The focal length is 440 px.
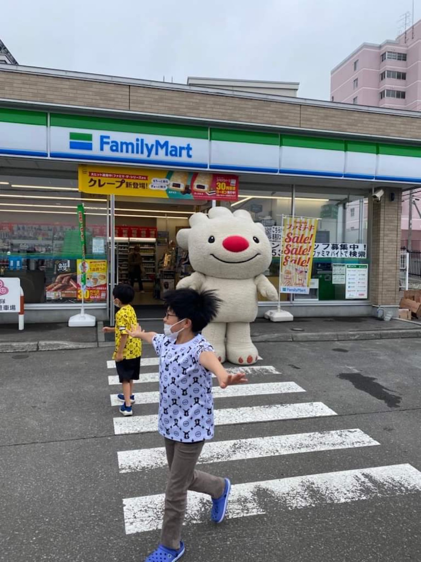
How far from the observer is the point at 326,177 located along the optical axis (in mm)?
10531

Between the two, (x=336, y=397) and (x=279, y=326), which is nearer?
(x=336, y=397)

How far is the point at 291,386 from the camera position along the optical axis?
627 centimetres

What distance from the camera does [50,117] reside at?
8891 mm

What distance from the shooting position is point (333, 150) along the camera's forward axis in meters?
10.5

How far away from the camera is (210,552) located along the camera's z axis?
2.82 meters

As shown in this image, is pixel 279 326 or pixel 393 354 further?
pixel 279 326

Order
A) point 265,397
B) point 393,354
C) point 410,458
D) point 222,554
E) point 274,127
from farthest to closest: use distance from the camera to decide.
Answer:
point 274,127
point 393,354
point 265,397
point 410,458
point 222,554

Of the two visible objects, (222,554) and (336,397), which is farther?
(336,397)

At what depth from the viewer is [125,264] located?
16.4 metres

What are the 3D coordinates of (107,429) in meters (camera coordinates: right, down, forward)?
(-1.11, 1.58, 4.73)

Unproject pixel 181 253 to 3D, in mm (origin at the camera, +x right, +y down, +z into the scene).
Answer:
(-892, -836, 13609)

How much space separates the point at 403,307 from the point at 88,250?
8768 mm

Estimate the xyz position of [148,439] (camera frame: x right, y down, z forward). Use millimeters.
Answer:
(-630, 1619, 4516)

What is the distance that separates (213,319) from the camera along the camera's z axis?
2967 millimetres

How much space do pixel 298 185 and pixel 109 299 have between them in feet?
18.5

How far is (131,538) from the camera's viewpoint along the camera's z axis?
2.95 metres

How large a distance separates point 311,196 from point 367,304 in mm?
3279

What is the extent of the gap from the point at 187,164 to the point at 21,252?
4243mm

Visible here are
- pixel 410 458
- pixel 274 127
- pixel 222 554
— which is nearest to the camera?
pixel 222 554

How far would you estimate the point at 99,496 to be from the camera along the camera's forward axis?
343 cm

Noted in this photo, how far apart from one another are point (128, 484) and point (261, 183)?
890 cm

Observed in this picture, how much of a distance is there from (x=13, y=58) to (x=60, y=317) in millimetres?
16144
